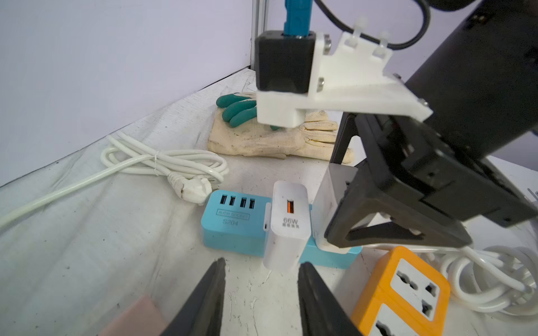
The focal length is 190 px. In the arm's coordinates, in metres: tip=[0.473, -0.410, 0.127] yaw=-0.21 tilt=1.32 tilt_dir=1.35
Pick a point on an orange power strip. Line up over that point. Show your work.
Orange power strip: at (404, 290)
Going straight down, the gripper lands at: (258, 323)
Error right in the image: about 0.125 m
Error up in the image: about 0.016 m
Image right, in the arm's axes = (cos(yaw), sin(yaw)) = (cos(-0.21), sin(-0.21)) = (0.978, -0.208)
Image up, in the arm's axes = (-sin(yaw), cos(yaw)) = (0.208, 0.978)
Move = error right * image right + error up * image up = 0.125 * (0.978, -0.208) + 0.016 * (0.208, 0.978) = (0.126, -0.010) m
Goal = tip + move = (0.473, -0.410) + (0.126, -0.010) = (0.599, -0.420) m
Distance to move = sqrt(0.126^2 + (-0.010)^2) = 0.126 m
Lined up before moving (within 0.02 m)? 0.126 >= 0.02, so no
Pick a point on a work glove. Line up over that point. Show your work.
Work glove: at (262, 139)
Going straight down, the gripper lands at: (258, 323)
Error right in the image: about 0.001 m
Error up in the image: about 0.226 m
Image right, in the arm's axes = (cos(yaw), sin(yaw)) = (cos(-0.21), sin(-0.21)) = (0.978, -0.208)
Image up, in the arm's axes = (-sin(yaw), cos(yaw)) = (0.208, 0.978)
Move = error right * image right + error up * image up = 0.001 * (0.978, -0.208) + 0.226 * (0.208, 0.978) = (0.048, 0.221) m
Goal = tip + move = (0.473, -0.410) + (0.048, 0.221) = (0.521, -0.189) m
Distance to move = sqrt(0.048^2 + 0.221^2) = 0.226 m
Lined up before moving (within 0.02 m)? 0.226 >= 0.02, so no
